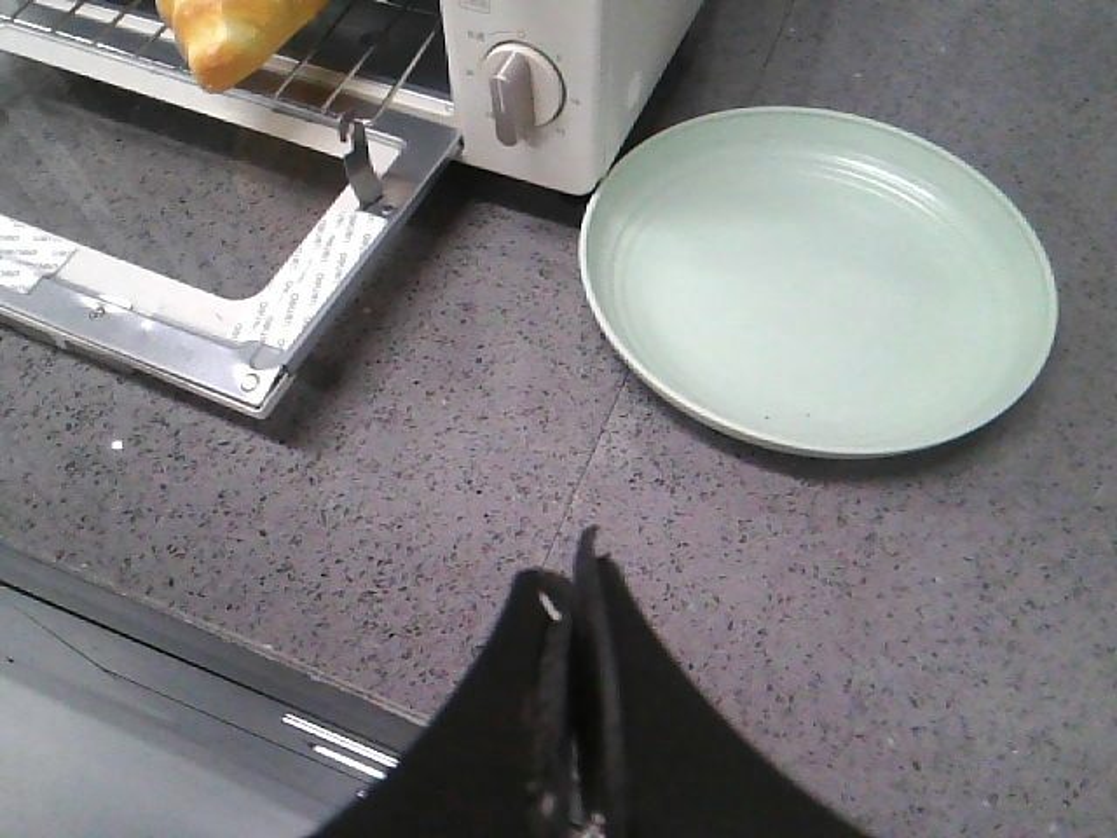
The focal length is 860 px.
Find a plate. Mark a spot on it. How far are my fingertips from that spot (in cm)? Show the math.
Where the fingertips would meet: at (575, 634), depth ≈ 11.7 cm
Plate: at (805, 271), depth ≈ 38.9 cm
Forward = object depth - fingertip depth = 38.9 - 11.7 = 27.2 cm
Right of the fingertips ≈ 11.1 cm
Down from the fingertips ≈ -8.9 cm
Distance = √(forward² + right² + down²) = √(27.2² + 11.1² + (-8.9)²) = 30.7 cm
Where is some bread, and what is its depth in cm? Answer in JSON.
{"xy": [227, 39], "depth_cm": 33.4}
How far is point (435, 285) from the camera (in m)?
0.39
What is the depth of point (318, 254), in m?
0.35
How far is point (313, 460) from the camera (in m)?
0.34
